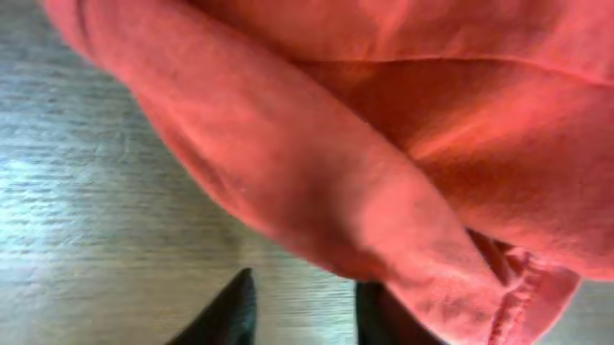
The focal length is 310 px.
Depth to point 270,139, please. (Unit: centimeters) Approximately 7.1 cm
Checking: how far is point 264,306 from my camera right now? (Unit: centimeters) Approximately 11.3 cm
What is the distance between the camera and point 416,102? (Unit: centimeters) Approximately 7.9 cm
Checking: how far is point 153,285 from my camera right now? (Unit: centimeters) Approximately 10.2 cm
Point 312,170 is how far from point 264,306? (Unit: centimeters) Approximately 6.4 cm
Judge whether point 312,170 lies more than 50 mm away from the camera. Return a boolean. True
